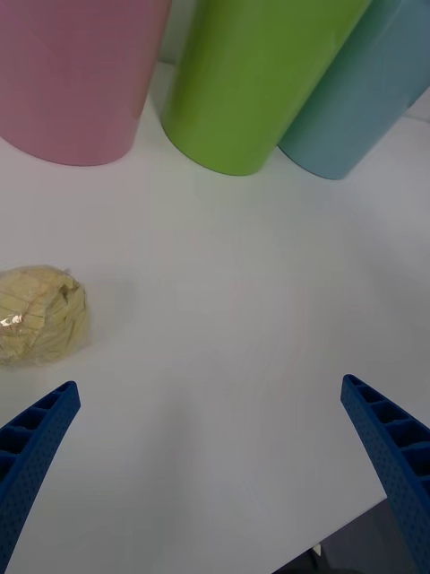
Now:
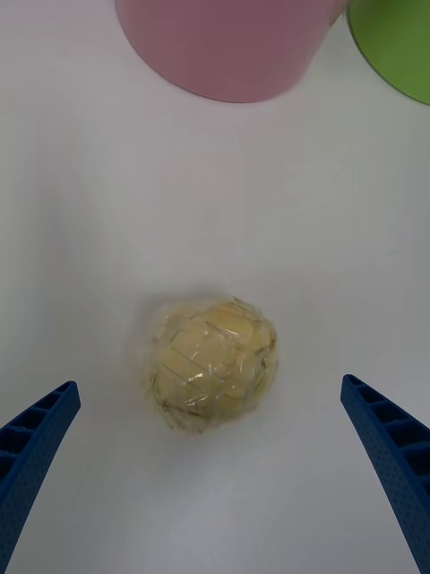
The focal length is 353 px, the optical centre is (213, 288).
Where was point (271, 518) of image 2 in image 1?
[87, 434]
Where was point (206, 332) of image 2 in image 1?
[19, 275]
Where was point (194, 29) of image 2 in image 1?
[32, 114]
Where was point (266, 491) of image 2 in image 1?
[83, 414]
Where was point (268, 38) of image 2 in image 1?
[84, 121]
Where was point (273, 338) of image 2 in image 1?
[76, 285]
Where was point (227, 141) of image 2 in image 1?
[67, 188]
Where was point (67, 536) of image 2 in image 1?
out of view
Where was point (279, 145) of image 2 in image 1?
[108, 192]
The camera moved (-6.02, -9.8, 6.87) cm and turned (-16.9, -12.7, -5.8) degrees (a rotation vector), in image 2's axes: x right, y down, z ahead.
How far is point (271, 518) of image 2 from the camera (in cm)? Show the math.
In image 1: (87, 434)
Lens distortion: small
With the camera's turn undone = (87, 434) rotated by (16.9, 12.7, 5.8) degrees = (168, 310)
Shift in y = 310 − 518 = -208 px
Pixels from centre = 310 − 288 = 22 px
Depth = (focal length × move down − pixels from centre × move ahead) ÷ shift = (353 × (-9.8) − 22 × 6.87) ÷ (-208) = (-3459.4 − 151.14) ÷ (-208) = -3610.54 ÷ (-208) = 17.4 cm
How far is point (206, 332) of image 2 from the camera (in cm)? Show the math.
In image 1: (19, 275)
Lens distortion: small
With the camera's turn undone = (19, 275) rotated by (16.9, 12.7, 5.8) degrees = (110, 157)
Shift in y = 157 − 332 = -175 px
Pixels from centre = 157 − 288 = -131 px
Depth = (focal length × move down − pixels from centre × move ahead) ÷ shift = (353 × (-9.8) − (-131) × 6.87) ÷ (-175) = (-3459.4 − (-899.97)) ÷ (-175) = -2559.43 ÷ (-175) = 14.6 cm
